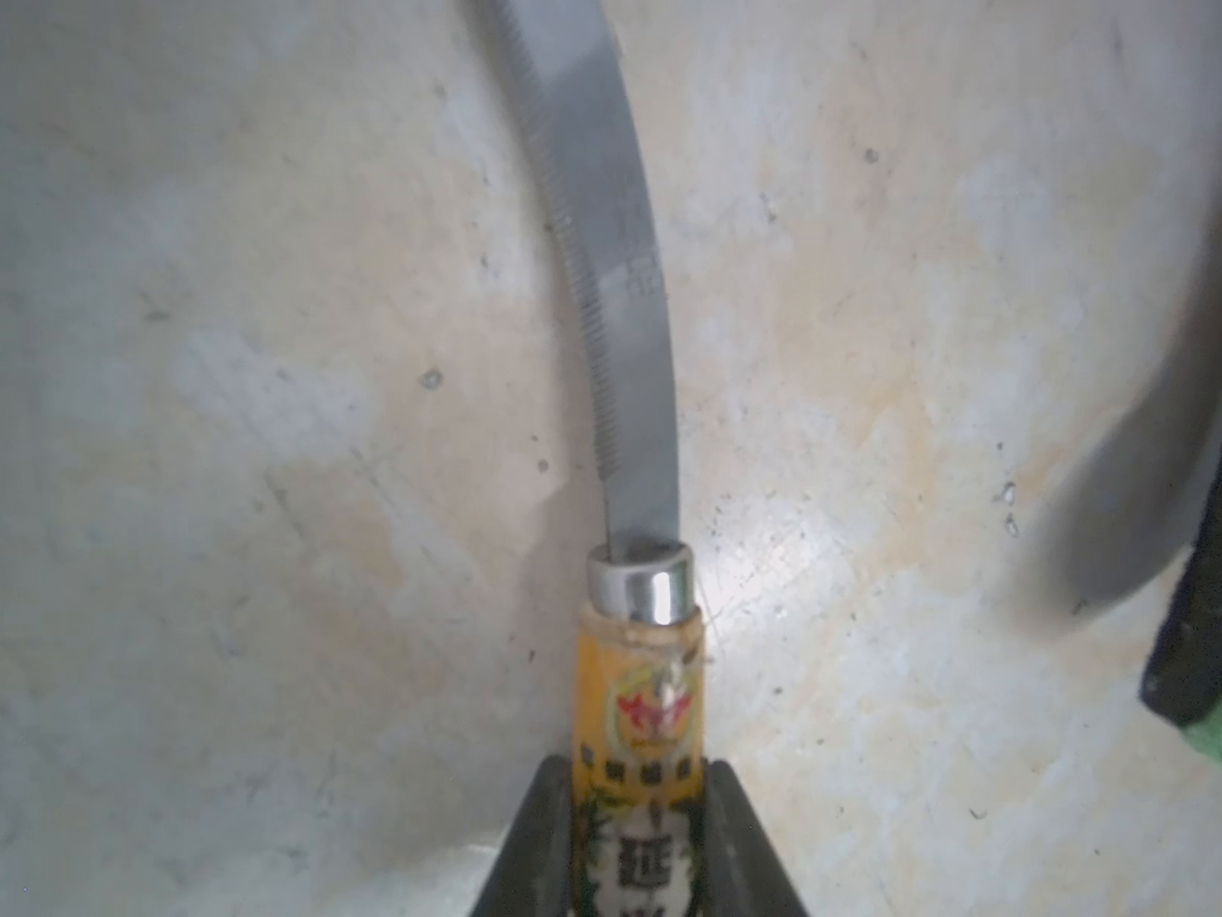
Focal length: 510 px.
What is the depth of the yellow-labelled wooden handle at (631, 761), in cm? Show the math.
True size ≈ 1.8 cm
Opposite edges: (573, 761), (703, 761)
Apparent size = 703 − 573 = 130 px
Depth = focal length × true size / apparent size = 510 × 1.8 / 130 = 7.1 cm
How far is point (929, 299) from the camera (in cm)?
9.1
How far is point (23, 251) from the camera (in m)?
0.061
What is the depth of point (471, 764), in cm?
8.6
